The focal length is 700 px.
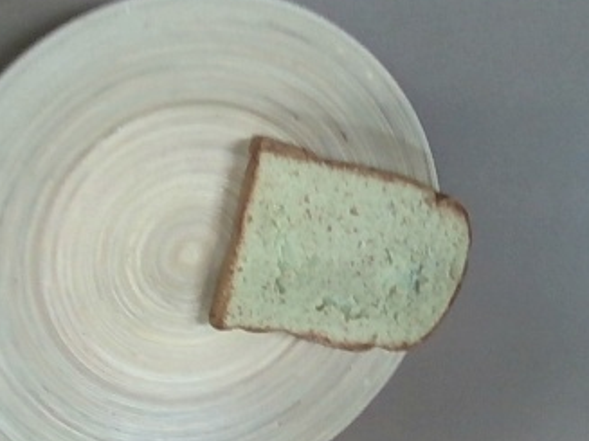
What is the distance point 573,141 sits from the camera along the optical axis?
0.523 metres

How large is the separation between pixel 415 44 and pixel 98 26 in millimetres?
205

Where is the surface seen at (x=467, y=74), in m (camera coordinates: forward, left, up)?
(0.469, -0.108, 0.092)

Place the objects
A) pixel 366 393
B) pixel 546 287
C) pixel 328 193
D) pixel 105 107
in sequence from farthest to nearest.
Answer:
pixel 546 287 > pixel 366 393 > pixel 328 193 > pixel 105 107

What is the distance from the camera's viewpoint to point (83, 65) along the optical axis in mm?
335

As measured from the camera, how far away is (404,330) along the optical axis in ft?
1.424

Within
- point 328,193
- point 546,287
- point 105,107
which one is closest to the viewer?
point 105,107

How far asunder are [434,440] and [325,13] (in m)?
0.334

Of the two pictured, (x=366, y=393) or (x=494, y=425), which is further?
(x=494, y=425)

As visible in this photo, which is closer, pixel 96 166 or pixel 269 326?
pixel 96 166

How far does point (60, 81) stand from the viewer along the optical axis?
333mm

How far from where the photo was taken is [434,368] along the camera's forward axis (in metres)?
0.530

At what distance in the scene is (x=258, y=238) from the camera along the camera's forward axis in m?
0.402

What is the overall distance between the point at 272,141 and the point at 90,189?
4.11 inches

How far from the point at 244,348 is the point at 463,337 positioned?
0.599 feet

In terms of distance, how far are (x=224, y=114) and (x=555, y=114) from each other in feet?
0.811

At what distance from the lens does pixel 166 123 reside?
38.0 cm

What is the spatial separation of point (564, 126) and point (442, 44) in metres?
0.121

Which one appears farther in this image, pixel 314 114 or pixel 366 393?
pixel 366 393

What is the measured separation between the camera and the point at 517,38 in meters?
0.479

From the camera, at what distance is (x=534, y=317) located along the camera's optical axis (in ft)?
1.828

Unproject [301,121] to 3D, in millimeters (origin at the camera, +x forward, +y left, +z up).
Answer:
(407, -3, 56)

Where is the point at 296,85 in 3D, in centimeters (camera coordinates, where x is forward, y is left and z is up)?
(39.4, 0.0, 7.4)
